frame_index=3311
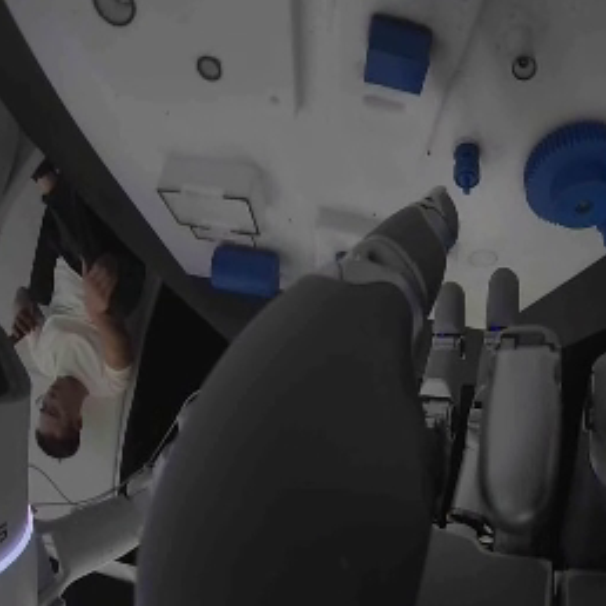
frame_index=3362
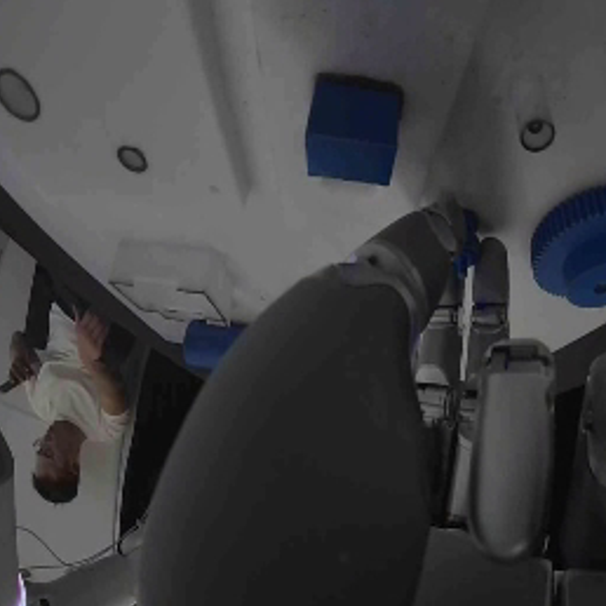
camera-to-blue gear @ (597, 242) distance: 86 millimetres
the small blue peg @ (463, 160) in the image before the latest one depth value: 143 millimetres
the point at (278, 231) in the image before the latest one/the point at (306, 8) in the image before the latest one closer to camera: the point at (306, 8) in the image before the latest one
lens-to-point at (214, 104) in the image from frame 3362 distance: 92 millimetres
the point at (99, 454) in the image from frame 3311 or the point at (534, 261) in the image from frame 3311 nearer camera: the point at (534, 261) in the image from frame 3311
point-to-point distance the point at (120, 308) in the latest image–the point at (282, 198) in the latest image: 283 millimetres
